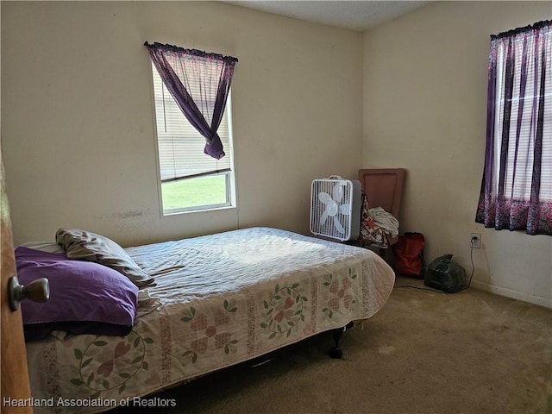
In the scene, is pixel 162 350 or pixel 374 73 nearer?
pixel 162 350

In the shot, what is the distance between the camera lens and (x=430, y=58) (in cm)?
342

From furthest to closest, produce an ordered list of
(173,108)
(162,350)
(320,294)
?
(173,108) > (320,294) > (162,350)

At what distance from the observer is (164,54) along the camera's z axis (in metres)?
2.83

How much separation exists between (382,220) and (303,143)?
1.11 m

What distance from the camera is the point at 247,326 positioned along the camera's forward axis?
176 cm

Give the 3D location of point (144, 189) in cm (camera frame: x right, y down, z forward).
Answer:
(-105, -14, 287)

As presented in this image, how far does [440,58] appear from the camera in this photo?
11.0ft

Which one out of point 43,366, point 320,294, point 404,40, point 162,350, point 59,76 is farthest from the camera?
point 404,40

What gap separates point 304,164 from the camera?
3.74 m

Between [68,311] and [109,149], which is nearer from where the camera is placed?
[68,311]

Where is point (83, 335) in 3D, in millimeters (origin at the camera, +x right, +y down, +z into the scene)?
(-705, 468, 1314)

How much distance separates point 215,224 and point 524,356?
7.95ft

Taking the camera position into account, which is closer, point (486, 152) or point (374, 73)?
point (486, 152)

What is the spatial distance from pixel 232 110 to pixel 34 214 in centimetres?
173

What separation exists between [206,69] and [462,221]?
8.70ft

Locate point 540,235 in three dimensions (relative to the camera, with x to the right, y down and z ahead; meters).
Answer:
(2.03, 0.22, 2.76)

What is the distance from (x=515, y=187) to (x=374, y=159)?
1510mm

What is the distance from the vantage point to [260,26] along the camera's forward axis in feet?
10.9

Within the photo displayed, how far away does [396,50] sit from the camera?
370 cm

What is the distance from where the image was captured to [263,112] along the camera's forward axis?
342cm

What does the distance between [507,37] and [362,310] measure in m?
2.40

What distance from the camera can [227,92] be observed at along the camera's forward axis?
3.11 metres
